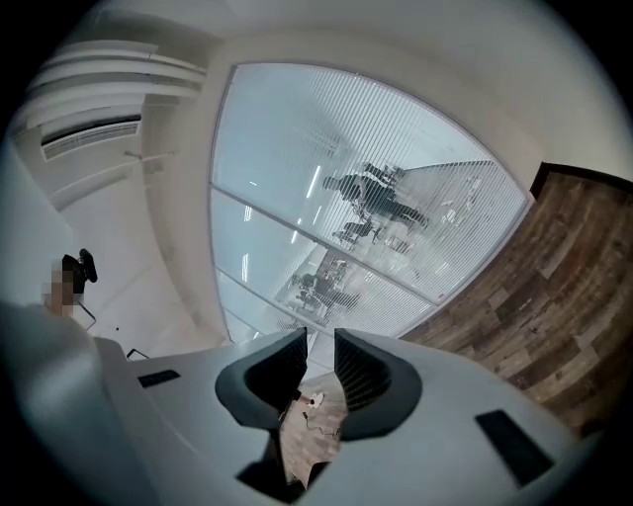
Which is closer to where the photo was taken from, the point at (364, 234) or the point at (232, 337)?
The point at (364, 234)

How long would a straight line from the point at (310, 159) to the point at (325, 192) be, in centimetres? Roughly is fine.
Roughly 21 cm

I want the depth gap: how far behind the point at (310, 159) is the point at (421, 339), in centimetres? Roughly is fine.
Roughly 67 cm

